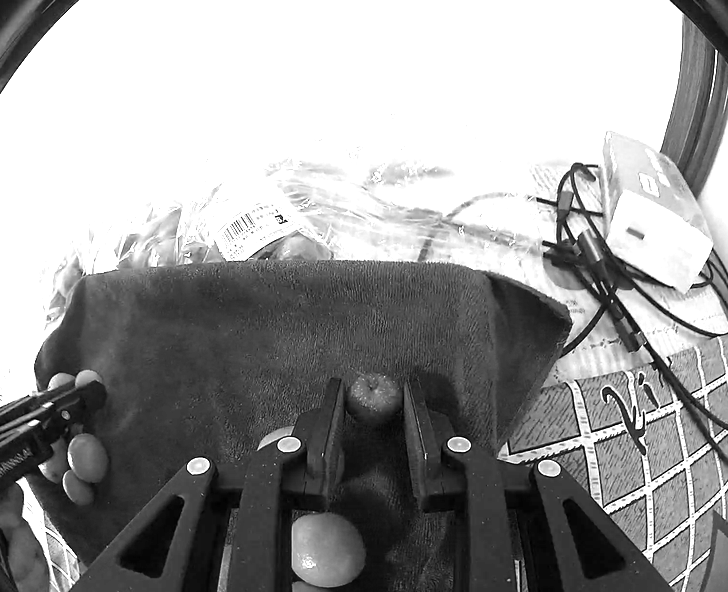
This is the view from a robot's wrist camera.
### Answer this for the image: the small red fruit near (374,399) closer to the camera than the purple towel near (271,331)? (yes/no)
yes

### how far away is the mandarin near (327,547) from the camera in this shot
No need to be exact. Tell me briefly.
Depth: 76 mm.

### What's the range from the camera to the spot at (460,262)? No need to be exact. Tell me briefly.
Roughly 169 mm.

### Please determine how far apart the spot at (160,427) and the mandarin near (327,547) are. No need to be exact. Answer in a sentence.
I'd say 123 mm.

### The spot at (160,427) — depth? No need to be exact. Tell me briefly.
Depth: 134 mm.

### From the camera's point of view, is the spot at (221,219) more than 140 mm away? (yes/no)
yes

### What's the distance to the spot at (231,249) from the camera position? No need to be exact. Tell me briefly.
Depth: 172 mm.

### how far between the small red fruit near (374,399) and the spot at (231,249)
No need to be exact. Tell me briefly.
Looks like 125 mm.

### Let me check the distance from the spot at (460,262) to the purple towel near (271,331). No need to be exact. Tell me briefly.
approx 114 mm

